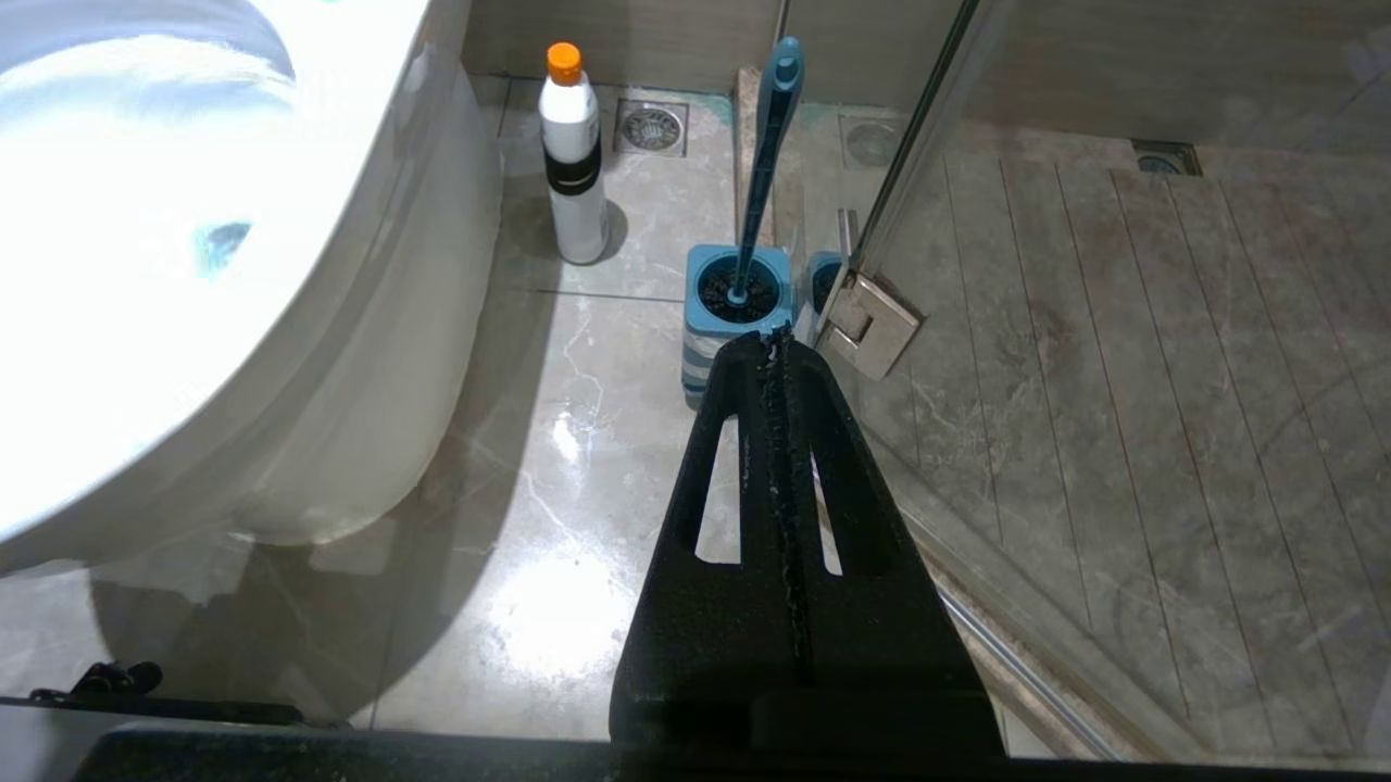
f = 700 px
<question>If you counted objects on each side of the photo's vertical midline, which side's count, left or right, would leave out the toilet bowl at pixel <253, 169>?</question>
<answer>right</answer>
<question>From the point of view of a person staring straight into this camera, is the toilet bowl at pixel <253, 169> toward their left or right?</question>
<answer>right</answer>
